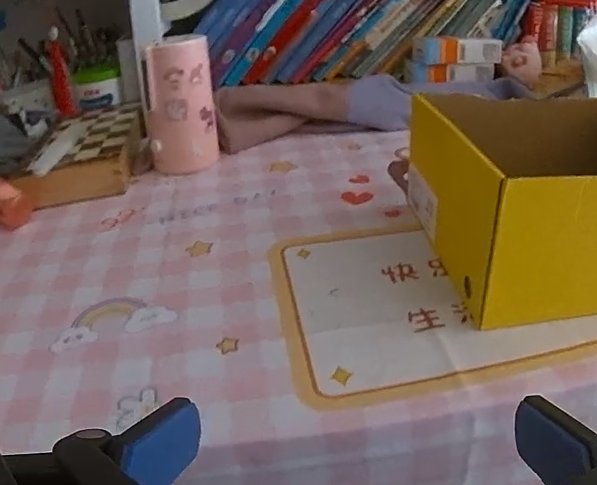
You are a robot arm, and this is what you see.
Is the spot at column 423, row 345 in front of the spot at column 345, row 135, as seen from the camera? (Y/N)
Y
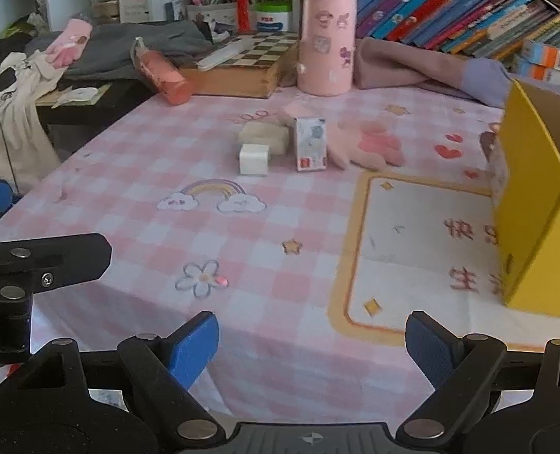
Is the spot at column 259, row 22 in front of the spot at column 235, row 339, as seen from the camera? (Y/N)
N
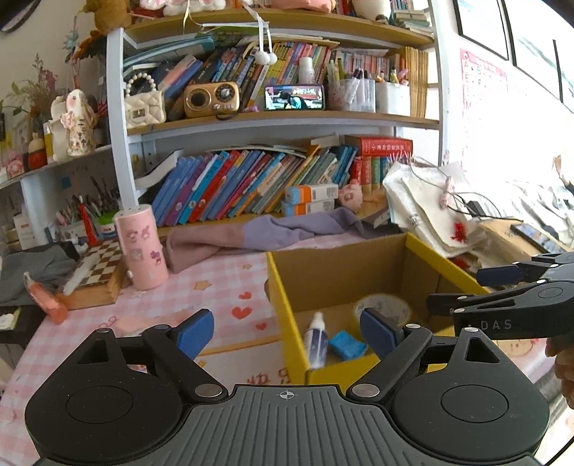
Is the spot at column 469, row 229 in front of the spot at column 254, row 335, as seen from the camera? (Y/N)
N
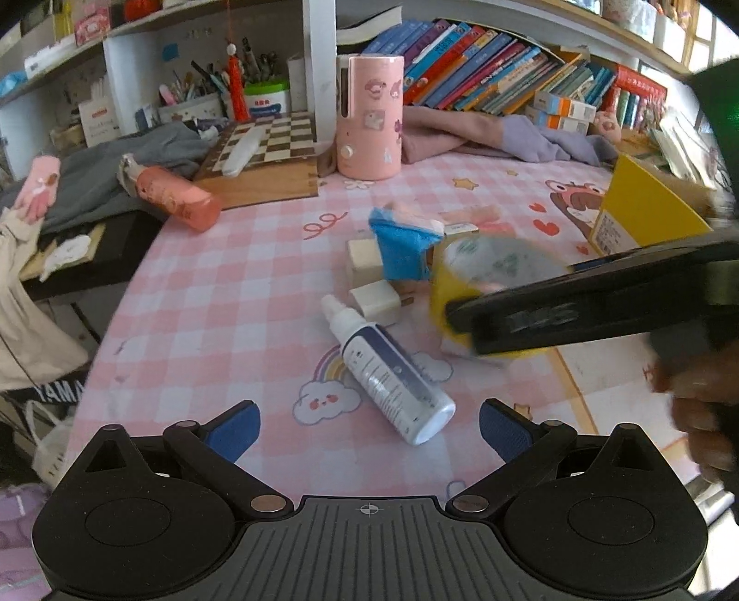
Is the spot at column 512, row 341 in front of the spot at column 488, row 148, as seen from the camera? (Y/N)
Y
